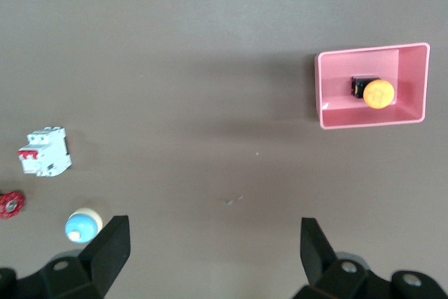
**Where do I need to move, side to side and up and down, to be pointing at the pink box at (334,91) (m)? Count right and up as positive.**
+0.172, +0.067

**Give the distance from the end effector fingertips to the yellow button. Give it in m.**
0.314

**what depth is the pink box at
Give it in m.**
0.473

